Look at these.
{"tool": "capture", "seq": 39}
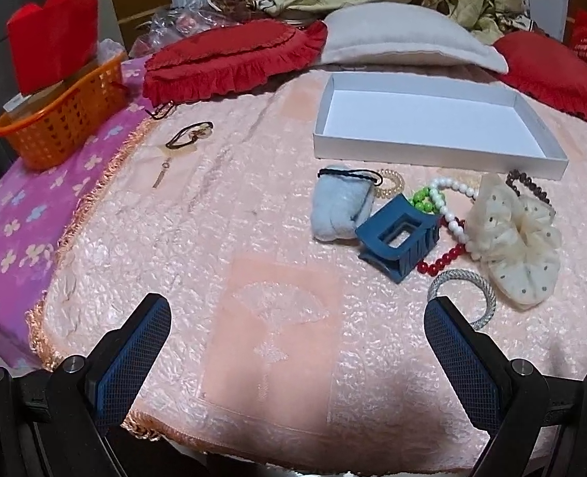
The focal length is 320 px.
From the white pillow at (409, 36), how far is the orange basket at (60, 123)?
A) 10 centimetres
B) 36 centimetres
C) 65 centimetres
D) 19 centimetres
C) 65 centimetres
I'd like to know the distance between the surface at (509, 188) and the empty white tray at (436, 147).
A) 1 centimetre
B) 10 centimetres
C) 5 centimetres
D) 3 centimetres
B) 10 centimetres
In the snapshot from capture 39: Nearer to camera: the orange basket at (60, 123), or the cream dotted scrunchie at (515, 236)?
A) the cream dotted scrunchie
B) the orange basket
A) the cream dotted scrunchie
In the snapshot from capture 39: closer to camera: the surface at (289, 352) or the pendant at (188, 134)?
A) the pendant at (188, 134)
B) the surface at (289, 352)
B) the surface at (289, 352)
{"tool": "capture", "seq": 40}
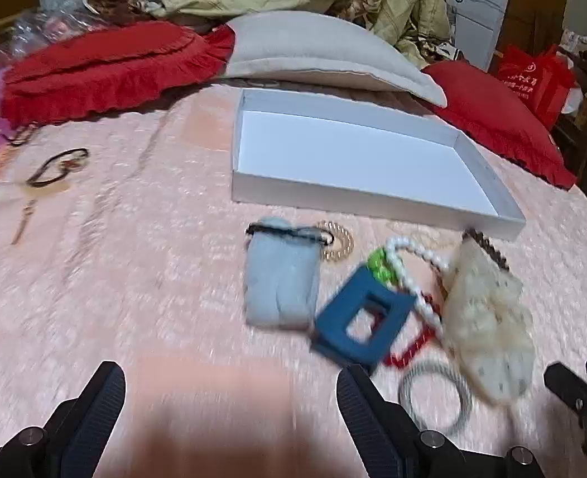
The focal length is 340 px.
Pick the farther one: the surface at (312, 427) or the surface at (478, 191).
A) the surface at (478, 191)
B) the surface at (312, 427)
A) the surface at (478, 191)
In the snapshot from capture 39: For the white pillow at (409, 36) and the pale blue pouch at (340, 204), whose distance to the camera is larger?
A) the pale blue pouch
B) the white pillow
B) the white pillow
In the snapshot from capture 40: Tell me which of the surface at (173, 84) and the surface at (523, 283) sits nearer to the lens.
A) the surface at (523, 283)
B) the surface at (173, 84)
A) the surface at (523, 283)
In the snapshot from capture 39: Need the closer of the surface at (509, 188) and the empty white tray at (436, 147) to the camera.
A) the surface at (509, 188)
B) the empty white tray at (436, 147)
A) the surface at (509, 188)
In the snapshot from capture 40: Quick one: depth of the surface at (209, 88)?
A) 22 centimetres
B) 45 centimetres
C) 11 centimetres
B) 45 centimetres
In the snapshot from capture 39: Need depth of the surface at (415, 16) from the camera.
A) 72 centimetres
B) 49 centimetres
B) 49 centimetres
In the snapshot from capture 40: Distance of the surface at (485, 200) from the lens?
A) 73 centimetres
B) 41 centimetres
B) 41 centimetres
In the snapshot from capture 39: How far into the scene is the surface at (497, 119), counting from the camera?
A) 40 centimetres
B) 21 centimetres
A) 40 centimetres
